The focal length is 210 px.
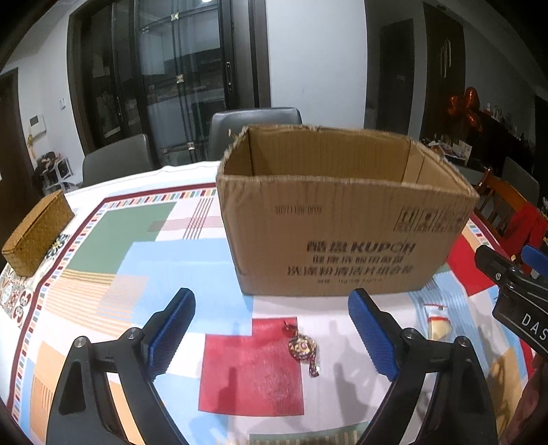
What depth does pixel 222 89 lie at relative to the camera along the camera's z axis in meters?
1.104

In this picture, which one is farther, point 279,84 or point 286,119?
point 279,84

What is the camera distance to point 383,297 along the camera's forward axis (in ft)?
0.724

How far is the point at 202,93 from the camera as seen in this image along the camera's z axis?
3.642ft

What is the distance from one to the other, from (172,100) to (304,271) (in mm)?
1494

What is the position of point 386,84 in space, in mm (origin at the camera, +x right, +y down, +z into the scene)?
(1726, -2238, 2228)

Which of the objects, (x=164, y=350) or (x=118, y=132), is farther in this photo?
(x=118, y=132)

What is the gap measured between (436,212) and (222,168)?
0.569ft

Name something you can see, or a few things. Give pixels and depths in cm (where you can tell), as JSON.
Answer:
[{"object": "open cardboard box", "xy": [342, 232], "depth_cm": 15.7}, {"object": "woven brown box", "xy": [35, 236]}]

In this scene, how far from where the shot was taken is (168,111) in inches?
45.93

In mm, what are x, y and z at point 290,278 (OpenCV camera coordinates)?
(19, 45, 204)

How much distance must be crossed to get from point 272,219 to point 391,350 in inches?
4.59

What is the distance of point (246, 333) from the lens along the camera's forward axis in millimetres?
200

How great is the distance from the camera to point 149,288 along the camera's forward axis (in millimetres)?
244

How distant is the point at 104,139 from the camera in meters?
1.322

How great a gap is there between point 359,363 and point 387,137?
27.1cm

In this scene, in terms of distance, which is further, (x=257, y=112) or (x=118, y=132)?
(x=118, y=132)

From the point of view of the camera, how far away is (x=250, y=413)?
136 millimetres
